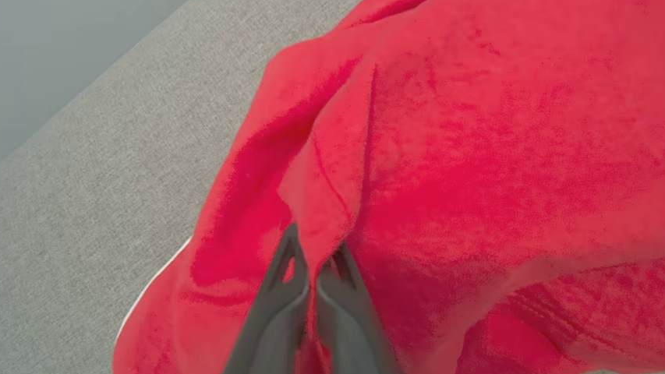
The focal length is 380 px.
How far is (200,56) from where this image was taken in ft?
0.887

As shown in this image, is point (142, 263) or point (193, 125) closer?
point (142, 263)

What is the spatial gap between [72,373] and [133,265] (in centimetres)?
7.8

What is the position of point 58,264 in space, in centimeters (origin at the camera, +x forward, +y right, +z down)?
(24.0, -18.7, 5.2)

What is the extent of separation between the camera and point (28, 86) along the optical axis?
0.505m

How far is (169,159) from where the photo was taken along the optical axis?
0.245 meters

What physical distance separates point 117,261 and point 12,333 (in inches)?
3.81

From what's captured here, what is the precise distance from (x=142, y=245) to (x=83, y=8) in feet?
1.387

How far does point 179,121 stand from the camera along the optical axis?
253 millimetres

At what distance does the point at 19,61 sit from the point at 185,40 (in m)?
0.368

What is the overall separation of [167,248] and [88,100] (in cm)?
15.5

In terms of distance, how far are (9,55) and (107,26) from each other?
0.130 m

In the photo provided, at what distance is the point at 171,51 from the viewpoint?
282 mm

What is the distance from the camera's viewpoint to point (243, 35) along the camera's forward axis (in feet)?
0.874

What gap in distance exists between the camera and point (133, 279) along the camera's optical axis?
0.736 ft

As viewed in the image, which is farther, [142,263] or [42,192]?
[42,192]

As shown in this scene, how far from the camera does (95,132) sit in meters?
0.272

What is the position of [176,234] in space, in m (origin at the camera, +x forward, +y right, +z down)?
(0.227, -0.096, 0.029)

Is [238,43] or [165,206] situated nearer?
[165,206]

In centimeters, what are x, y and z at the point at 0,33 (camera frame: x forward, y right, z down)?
(43.6, -40.8, -19.2)

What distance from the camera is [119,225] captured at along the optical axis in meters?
0.238
